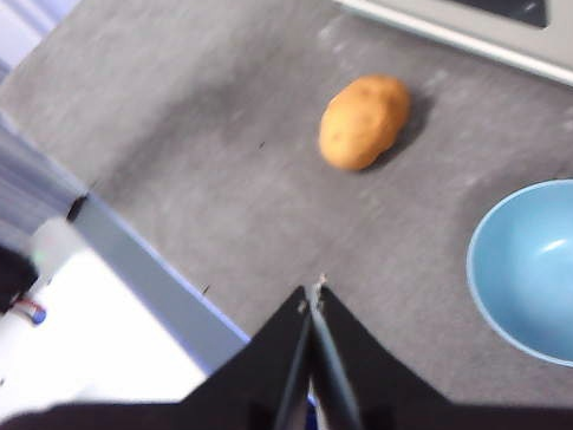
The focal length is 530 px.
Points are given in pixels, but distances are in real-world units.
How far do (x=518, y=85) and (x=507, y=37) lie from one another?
0.172ft

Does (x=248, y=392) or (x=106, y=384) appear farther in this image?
(x=106, y=384)

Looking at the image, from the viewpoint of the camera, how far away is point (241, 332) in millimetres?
457

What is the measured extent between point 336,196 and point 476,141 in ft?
0.430

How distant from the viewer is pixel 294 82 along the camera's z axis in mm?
572

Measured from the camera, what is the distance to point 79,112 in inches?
27.71

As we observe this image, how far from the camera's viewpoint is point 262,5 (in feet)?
2.153

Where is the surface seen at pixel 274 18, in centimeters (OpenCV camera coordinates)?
(-1.4, -23.7, 63.6)

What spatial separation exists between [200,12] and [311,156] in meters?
0.314

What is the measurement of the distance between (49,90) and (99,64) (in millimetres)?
85

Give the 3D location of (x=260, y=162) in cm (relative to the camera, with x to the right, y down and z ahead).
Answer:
(-2.6, -5.3, 53.8)

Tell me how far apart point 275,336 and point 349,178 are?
392 mm

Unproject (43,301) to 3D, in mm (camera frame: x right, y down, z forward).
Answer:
(-248, 88, 563)

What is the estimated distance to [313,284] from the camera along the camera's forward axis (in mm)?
450

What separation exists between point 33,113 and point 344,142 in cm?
50.0

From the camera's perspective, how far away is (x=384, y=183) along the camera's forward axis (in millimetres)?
467

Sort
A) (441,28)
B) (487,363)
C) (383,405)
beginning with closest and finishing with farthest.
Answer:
(383,405), (487,363), (441,28)

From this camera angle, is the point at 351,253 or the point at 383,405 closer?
the point at 383,405

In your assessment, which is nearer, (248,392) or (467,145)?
(248,392)

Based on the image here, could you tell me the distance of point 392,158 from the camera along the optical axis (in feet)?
1.560

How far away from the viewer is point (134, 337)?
49.5 centimetres

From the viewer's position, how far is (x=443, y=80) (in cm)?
49.1

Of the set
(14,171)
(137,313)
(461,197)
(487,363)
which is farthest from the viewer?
(14,171)
